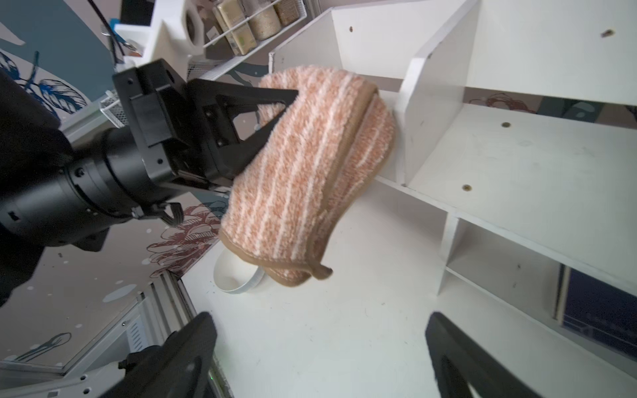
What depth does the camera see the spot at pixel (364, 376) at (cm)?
36.1
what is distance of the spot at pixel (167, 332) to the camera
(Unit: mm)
506
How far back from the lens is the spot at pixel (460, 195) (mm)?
217
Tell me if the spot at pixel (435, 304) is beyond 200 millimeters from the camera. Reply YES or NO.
YES
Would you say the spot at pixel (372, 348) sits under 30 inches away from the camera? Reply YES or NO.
YES
